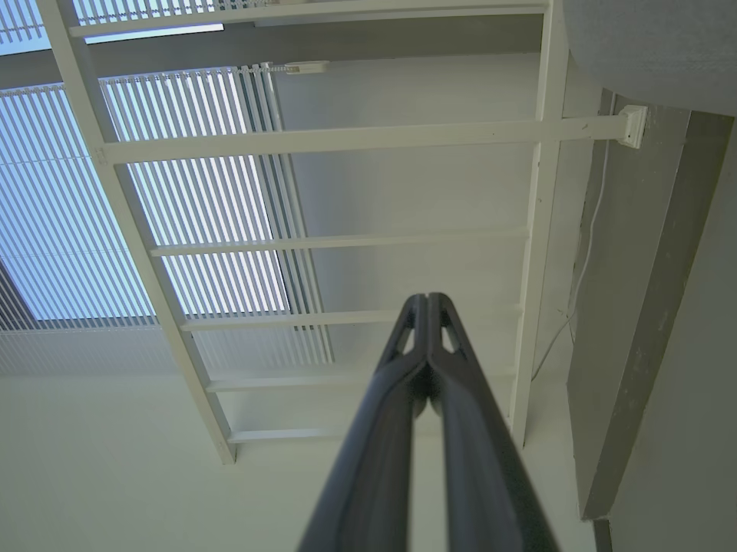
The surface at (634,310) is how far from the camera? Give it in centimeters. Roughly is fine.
66 cm.
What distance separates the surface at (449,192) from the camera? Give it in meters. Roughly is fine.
0.95 m.
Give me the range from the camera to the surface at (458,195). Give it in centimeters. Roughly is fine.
95 cm.
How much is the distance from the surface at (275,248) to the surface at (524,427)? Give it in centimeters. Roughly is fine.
79 cm.
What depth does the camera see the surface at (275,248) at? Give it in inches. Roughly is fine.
32 in.
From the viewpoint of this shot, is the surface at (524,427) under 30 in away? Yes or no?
No.
